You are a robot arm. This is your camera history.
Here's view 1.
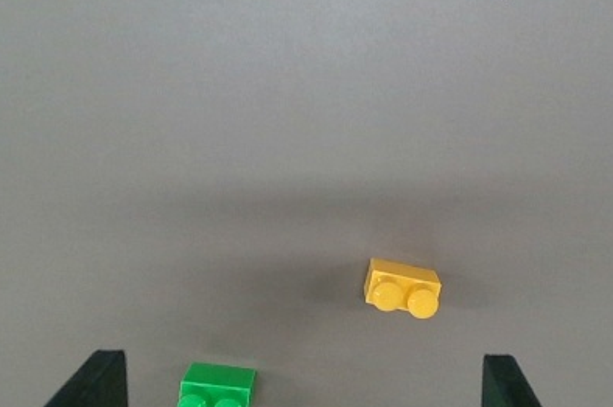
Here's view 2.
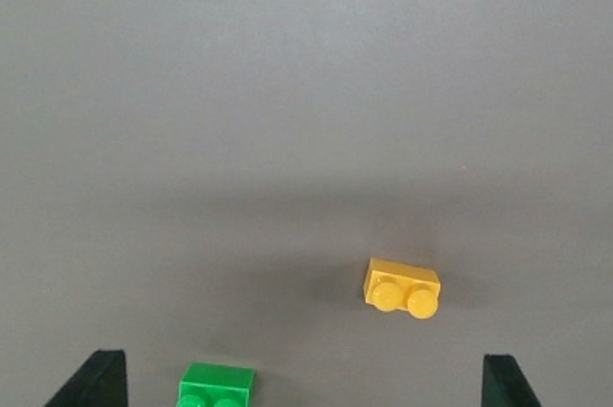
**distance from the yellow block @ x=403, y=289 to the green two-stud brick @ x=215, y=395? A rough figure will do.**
192 mm

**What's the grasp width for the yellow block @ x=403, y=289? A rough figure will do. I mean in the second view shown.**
42 mm

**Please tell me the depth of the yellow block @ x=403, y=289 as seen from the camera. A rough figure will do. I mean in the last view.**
525 mm

